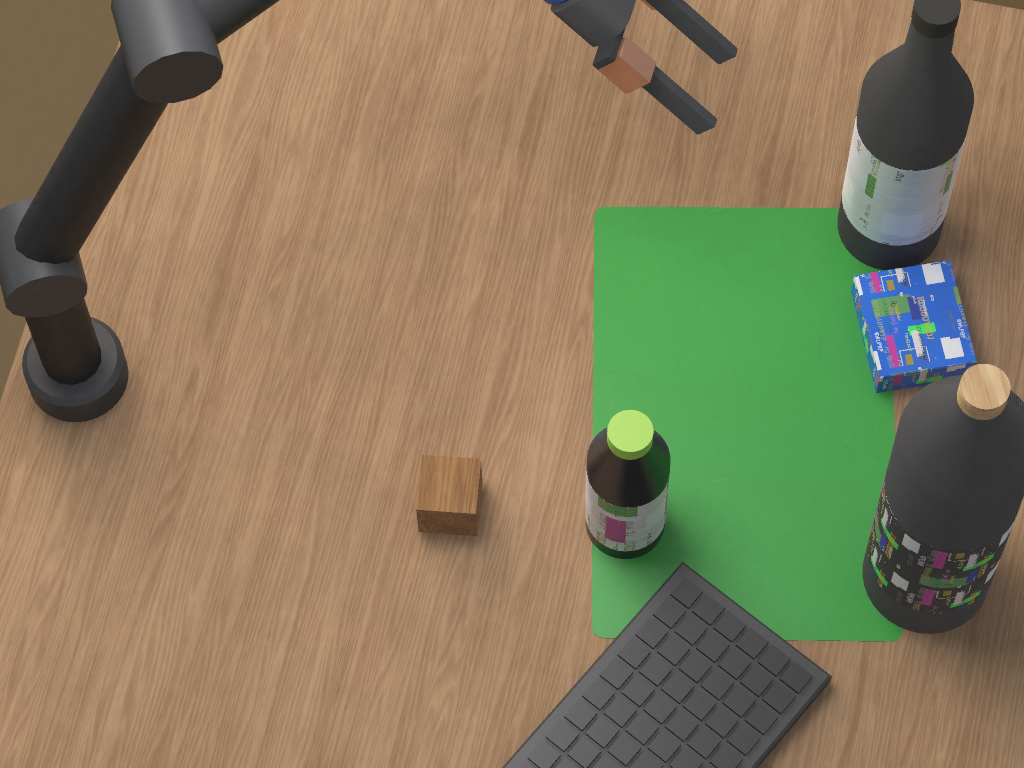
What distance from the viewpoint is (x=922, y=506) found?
1.849 metres

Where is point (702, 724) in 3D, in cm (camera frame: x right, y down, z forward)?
(12.8, 22.9, 199.2)

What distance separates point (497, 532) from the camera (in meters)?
2.068

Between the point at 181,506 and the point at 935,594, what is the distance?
52.9cm

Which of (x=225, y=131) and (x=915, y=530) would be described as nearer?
(x=915, y=530)

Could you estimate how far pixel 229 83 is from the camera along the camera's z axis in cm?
222.2

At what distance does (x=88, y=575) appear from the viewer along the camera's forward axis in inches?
81.04

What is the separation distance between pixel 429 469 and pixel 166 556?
0.639 feet

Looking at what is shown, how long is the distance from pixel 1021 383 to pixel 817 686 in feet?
0.917

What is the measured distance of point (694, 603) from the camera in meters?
2.028

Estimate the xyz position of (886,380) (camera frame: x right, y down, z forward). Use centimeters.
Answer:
(26.4, -0.2, 209.0)

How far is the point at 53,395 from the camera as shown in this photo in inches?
81.81

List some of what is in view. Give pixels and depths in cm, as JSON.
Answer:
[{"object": "bottle", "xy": [627, 486], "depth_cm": 195.1}]

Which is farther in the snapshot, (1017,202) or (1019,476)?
(1017,202)

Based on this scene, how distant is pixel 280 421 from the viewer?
6.908 feet

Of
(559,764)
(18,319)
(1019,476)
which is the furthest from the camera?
(18,319)

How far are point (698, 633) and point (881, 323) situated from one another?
266mm

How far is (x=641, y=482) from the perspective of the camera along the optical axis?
6.399 ft
